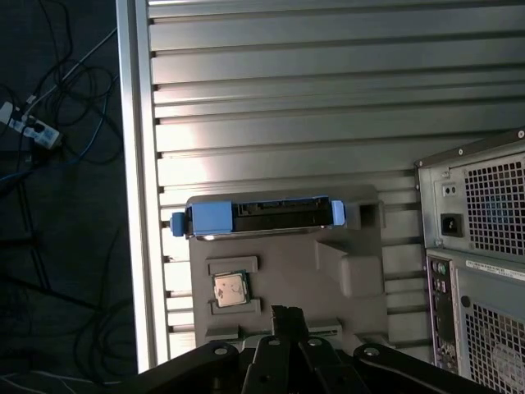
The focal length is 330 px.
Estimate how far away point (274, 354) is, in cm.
10.3
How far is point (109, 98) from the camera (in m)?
1.186
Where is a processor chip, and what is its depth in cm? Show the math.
Location: (230, 289)
Edge pixels: (214, 291), (246, 287)
Span in the image = √((246 - 214)² + (291 - 287)²) = 32 px
True span ≈ 3.5 cm
Distance from the camera = focal length × true span / span in the image = 330 × 3.5 / 32 = 36.1 cm
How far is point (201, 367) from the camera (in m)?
0.098
